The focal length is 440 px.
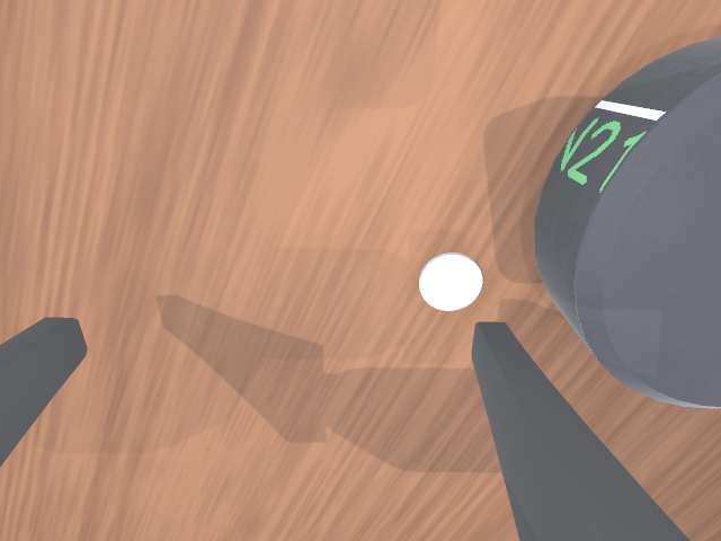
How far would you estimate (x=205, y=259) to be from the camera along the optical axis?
128 millimetres

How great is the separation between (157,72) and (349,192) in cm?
5.4

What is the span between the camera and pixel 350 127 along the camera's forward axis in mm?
112

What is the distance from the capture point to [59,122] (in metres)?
0.113

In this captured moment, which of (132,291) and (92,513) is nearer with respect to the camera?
(132,291)

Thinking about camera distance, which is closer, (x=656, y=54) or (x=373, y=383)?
(x=656, y=54)

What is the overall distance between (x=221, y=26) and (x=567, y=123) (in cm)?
8.7

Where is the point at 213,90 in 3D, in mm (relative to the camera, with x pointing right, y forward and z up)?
(-36, 109, 44)

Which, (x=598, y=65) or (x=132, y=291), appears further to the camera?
(x=132, y=291)

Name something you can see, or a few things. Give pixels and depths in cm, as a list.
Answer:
- coin (451, 281): 12.8 cm
- can (710, 221): 8.4 cm

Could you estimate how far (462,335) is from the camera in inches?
5.44

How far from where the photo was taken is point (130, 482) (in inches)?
6.67

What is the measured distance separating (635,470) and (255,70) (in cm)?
18.6

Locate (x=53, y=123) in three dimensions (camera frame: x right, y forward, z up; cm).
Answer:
(-7.7, 11.3, 3.7)

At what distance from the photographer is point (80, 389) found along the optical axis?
15.0 centimetres

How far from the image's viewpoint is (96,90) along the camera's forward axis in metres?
0.109

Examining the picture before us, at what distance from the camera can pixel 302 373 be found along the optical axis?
0.478 ft

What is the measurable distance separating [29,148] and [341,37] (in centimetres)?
8.5
